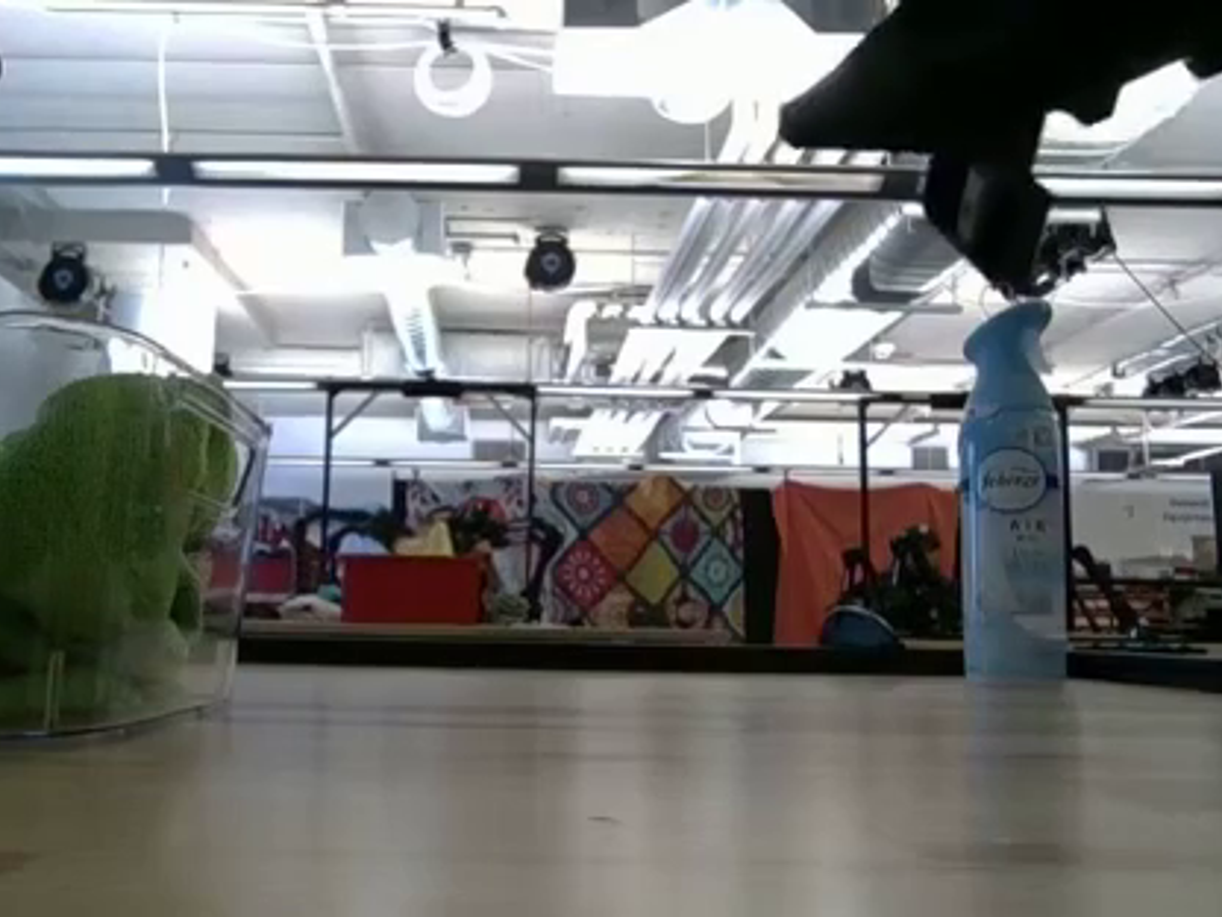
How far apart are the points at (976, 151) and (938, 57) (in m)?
0.04
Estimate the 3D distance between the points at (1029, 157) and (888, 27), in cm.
7.7
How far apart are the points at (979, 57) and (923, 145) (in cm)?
3.1
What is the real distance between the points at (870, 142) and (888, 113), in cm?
1.0
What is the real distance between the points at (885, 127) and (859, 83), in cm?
1.7
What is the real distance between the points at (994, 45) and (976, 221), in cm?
10.3
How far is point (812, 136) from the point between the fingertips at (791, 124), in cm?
0.8
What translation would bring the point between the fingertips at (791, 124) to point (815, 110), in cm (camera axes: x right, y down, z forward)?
0.5, -0.2, -0.7
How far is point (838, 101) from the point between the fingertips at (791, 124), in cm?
1.6
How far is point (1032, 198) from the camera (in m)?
0.36
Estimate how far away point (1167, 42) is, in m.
0.31
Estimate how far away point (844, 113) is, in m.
0.31
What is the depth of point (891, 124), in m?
0.31
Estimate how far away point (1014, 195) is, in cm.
36.8
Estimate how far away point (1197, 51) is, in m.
0.32
